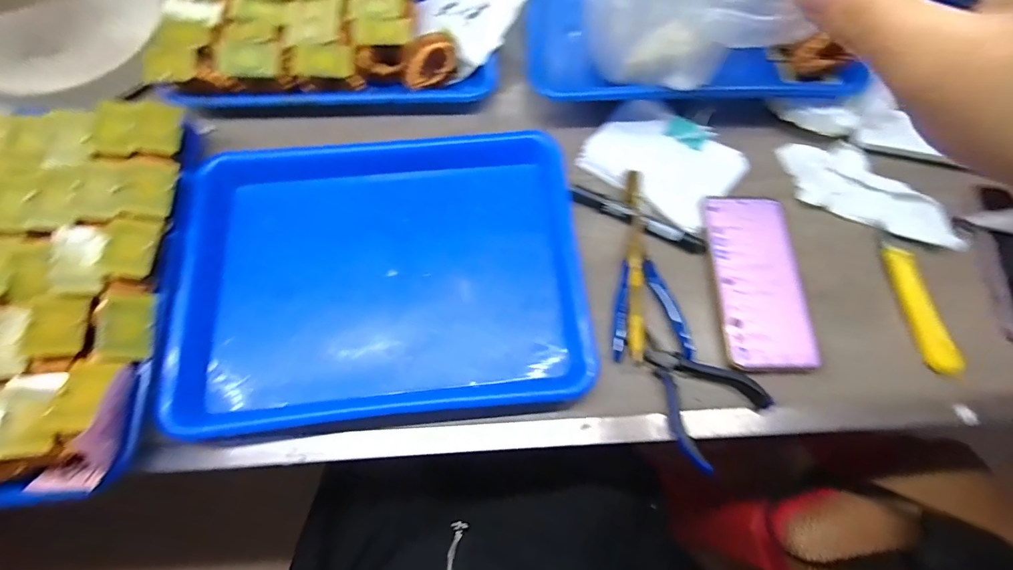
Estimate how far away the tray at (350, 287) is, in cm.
38.1
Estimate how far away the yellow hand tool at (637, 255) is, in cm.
38.1
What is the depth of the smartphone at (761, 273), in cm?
38.6
